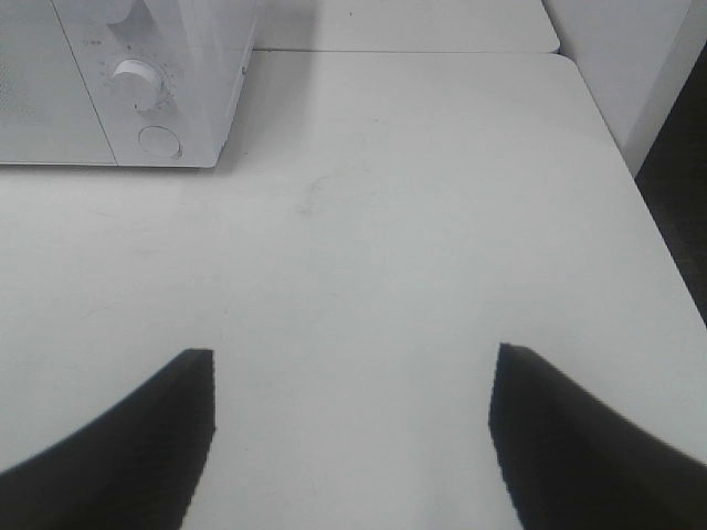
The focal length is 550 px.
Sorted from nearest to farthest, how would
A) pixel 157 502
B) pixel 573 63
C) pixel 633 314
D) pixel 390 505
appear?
pixel 157 502
pixel 390 505
pixel 633 314
pixel 573 63

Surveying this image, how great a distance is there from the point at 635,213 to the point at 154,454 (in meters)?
0.52

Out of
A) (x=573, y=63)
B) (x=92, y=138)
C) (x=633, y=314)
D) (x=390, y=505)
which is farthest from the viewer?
(x=573, y=63)

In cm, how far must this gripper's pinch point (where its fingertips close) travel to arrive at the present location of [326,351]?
29.6

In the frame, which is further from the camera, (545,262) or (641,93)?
(641,93)

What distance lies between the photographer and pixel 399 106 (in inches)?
24.62

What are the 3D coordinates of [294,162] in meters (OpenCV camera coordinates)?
(-0.060, -0.081, 0.556)

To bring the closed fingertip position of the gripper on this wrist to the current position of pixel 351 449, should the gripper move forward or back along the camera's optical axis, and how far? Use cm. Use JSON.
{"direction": "forward", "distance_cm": 24.2}

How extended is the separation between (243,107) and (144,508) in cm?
57.6

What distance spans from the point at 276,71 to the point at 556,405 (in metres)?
0.64

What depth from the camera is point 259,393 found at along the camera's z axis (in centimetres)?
39.0

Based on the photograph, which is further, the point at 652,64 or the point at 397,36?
the point at 397,36

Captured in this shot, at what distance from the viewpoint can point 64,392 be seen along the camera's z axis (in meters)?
0.39

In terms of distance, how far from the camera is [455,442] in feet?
1.20

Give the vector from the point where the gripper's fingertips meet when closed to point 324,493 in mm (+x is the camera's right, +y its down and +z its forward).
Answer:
(-19, 124, 225)

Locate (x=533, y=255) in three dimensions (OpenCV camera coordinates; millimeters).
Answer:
(155, 11, 478)

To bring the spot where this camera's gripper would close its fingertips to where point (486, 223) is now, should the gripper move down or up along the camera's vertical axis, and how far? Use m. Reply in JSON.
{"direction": "up", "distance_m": 0.049}

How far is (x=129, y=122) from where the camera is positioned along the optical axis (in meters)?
0.49

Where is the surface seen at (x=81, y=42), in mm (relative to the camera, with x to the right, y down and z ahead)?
(-211, -155, 430)

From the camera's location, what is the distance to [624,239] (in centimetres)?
49.5

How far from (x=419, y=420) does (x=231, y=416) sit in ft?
0.42

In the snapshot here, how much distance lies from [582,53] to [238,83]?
16.46 inches

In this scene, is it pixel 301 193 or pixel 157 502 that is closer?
pixel 157 502

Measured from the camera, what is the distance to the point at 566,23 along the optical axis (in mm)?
733

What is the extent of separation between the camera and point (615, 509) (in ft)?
0.23

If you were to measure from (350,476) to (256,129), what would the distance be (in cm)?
37.5

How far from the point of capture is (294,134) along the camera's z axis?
58.8cm
